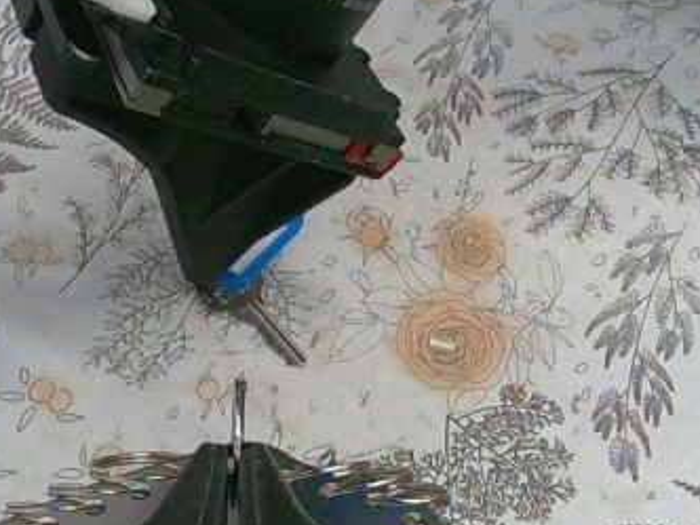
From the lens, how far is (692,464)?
28.0 centimetres

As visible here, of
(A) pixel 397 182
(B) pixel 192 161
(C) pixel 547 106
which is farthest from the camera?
(C) pixel 547 106

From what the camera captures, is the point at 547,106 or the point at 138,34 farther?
the point at 547,106

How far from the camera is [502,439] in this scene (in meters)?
0.279

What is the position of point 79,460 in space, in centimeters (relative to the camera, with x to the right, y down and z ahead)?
(-9.0, 6.6, 26.0)

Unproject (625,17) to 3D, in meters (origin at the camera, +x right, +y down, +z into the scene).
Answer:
(0.121, -0.108, 0.396)

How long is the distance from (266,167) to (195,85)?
0.209ft

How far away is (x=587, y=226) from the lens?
331 millimetres

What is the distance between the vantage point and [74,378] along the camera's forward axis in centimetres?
27.7

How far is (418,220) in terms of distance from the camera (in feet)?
1.070

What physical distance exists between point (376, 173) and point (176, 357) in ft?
0.325

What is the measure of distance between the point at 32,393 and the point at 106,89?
0.129m

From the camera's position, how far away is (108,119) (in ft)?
0.658

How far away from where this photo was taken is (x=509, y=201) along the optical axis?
13.16 inches

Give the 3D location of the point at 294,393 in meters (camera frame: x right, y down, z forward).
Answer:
(-0.019, 0.045, 0.282)

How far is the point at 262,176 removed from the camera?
0.251 metres

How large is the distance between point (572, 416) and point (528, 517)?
0.040m

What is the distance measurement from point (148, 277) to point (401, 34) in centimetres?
16.3

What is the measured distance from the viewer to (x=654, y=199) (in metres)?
0.341

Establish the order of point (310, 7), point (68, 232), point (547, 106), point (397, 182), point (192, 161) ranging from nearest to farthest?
point (310, 7) → point (192, 161) → point (68, 232) → point (397, 182) → point (547, 106)

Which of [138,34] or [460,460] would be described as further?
[460,460]

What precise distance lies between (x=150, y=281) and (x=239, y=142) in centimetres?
8.8

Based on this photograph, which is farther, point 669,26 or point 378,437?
point 669,26
